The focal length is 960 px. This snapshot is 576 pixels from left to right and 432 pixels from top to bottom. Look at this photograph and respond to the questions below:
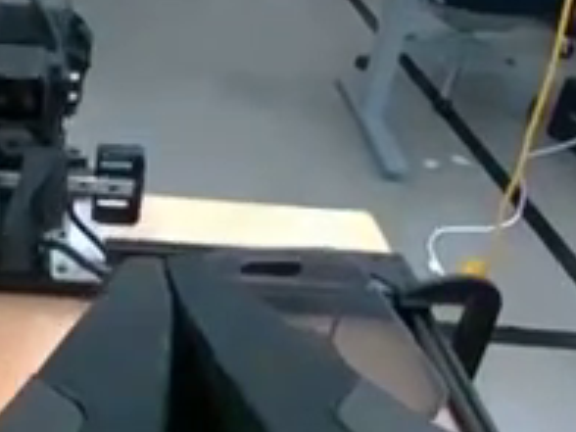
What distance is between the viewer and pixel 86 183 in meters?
0.639

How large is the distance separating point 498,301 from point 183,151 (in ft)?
6.086

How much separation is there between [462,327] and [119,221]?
15.35 inches

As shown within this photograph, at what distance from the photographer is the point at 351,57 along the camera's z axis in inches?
139.22

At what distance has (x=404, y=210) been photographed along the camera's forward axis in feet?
8.832

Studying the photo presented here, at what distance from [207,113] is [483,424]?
2.240m

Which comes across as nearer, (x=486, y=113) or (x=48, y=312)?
(x=48, y=312)

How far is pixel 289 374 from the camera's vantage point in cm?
7.8

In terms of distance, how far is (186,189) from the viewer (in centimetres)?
253.5

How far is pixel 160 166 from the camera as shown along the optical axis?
2609 millimetres

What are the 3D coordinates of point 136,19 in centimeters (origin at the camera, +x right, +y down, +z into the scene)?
(-55.4, -72.5, 346.0)

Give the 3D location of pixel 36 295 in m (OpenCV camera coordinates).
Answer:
(-0.219, 0.071, 0.820)

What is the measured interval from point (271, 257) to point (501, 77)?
2.952 metres

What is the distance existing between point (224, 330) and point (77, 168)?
574 millimetres

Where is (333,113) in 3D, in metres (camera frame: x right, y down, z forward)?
(0.132, -0.329, 3.124)

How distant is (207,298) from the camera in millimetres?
95

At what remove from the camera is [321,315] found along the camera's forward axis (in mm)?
848

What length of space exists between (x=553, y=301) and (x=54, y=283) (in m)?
1.877

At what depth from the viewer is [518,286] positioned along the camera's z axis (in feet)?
8.271
